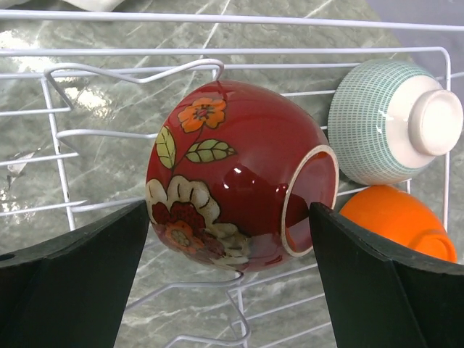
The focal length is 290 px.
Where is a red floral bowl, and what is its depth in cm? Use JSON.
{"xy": [241, 163], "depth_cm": 12.2}
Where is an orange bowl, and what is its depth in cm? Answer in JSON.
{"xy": [386, 210], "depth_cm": 23.5}
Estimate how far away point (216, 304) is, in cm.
25.3
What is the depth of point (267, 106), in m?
0.136
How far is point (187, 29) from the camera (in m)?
0.215
